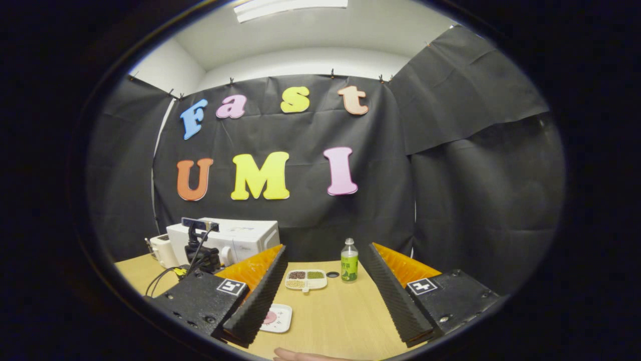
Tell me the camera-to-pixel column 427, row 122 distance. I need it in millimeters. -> 655mm.
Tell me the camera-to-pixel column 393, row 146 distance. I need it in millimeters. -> 861mm.
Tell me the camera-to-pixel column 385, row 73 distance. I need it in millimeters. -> 1056mm.
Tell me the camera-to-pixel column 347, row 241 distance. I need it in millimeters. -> 499mm.
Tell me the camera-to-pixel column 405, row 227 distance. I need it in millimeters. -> 794mm.
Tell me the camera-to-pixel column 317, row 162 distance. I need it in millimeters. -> 850mm.
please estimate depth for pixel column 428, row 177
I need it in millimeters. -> 692mm.
